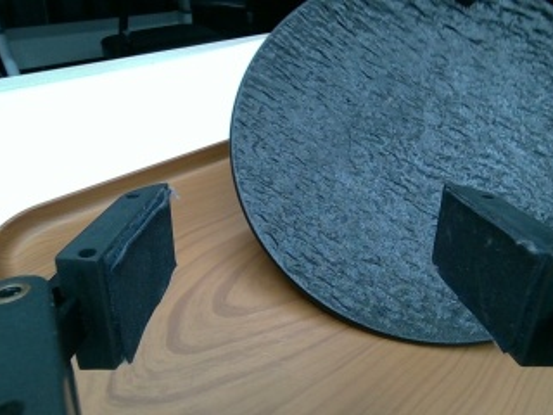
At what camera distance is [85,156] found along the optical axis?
0.290 meters

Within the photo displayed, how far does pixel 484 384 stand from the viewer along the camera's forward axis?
162 mm

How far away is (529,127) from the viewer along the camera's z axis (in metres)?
0.208

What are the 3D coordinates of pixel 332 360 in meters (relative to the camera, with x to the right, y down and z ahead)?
(0.025, 0.068, 0.167)

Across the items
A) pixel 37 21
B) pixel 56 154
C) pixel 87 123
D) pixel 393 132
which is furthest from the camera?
pixel 37 21

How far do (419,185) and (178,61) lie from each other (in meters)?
0.365

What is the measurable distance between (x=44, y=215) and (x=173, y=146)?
0.116m

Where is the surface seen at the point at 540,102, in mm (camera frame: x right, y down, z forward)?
(149, -59, 208)

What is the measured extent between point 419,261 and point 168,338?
0.129 m

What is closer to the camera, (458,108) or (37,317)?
(37,317)

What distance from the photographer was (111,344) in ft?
0.241

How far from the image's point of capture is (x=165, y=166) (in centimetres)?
26.5

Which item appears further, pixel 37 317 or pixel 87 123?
pixel 87 123

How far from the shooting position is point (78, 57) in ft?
4.968

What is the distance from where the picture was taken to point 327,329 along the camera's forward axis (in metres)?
0.179

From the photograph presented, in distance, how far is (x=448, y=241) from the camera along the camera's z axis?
0.102 m

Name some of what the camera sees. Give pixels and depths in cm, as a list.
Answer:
- tray (227,344): 17.0 cm
- plate (434,163): 21.2 cm

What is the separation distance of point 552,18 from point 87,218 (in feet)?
0.959
